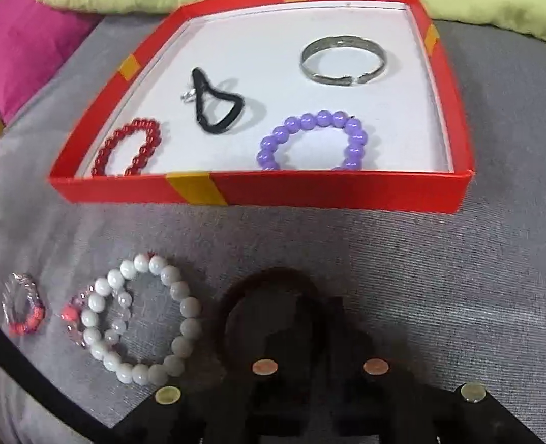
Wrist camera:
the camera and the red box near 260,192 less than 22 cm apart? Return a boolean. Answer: True
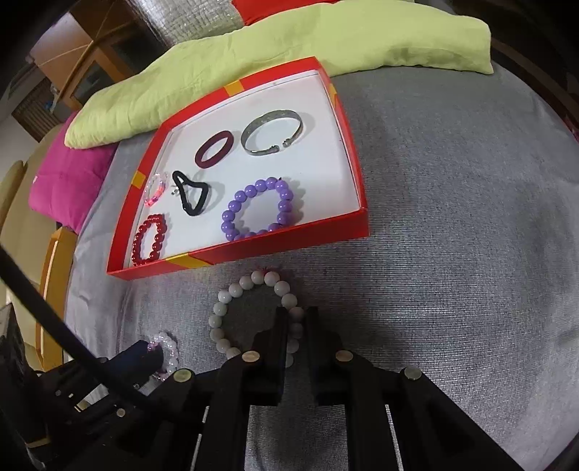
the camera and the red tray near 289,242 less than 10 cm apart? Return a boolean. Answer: False
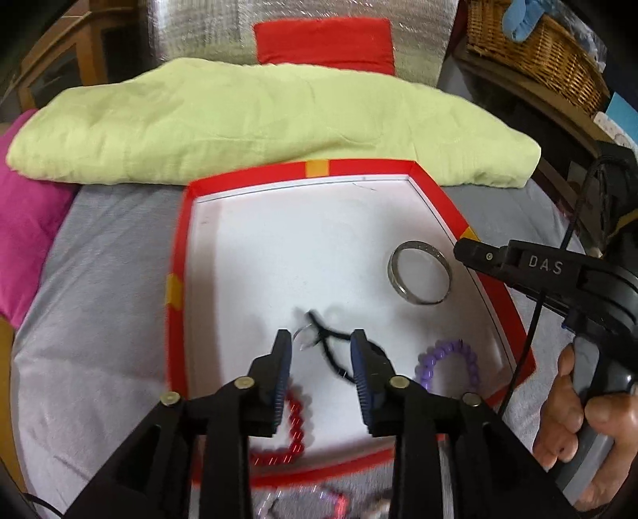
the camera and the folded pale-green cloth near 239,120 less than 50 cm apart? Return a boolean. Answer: True
